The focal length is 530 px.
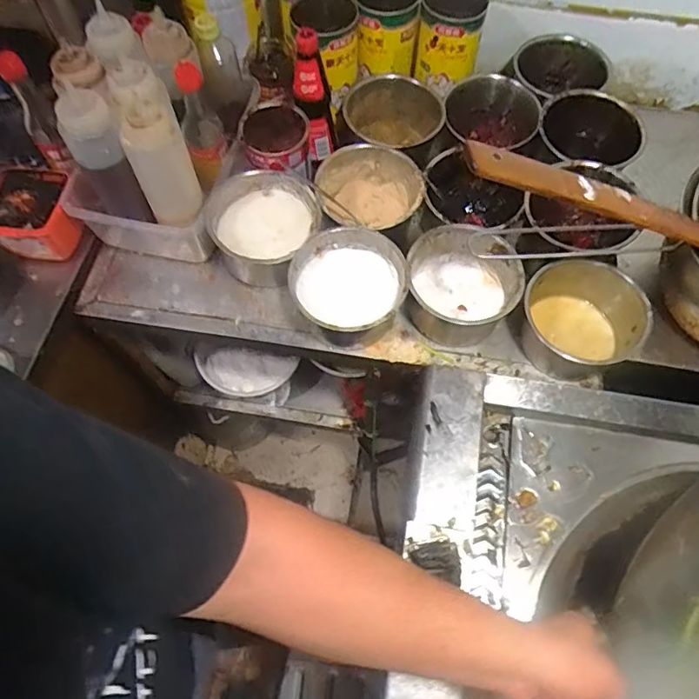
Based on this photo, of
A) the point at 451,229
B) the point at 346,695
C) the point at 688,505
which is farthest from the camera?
the point at 346,695

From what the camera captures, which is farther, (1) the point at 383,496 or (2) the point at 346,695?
(1) the point at 383,496

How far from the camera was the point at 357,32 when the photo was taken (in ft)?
2.58

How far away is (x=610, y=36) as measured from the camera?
897mm

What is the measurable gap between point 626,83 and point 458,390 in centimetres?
69.5

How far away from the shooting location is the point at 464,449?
2.247 feet

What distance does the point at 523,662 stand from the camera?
1.314 feet

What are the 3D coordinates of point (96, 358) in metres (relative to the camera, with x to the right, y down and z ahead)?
(-0.470, 0.017, 0.987)

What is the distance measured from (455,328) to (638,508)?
31.3 cm

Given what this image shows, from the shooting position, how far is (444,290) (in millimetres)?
789

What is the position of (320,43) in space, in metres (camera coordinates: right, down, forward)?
(-0.041, -0.434, 0.756)

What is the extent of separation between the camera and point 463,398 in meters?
0.71

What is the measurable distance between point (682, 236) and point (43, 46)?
793mm

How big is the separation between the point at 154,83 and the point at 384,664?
2.199 feet

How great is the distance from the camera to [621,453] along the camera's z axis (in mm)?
722

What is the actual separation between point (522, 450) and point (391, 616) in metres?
0.41

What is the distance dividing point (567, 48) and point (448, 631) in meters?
0.94

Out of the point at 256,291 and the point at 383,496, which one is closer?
the point at 256,291

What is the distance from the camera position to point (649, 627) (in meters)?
0.50

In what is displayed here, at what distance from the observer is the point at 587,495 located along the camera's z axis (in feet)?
2.27

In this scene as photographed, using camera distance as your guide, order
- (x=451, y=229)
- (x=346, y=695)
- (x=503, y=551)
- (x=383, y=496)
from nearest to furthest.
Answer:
1. (x=503, y=551)
2. (x=451, y=229)
3. (x=346, y=695)
4. (x=383, y=496)

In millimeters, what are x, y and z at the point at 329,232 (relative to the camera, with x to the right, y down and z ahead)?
(-28, -162, 737)

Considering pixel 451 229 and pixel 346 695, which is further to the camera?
pixel 346 695
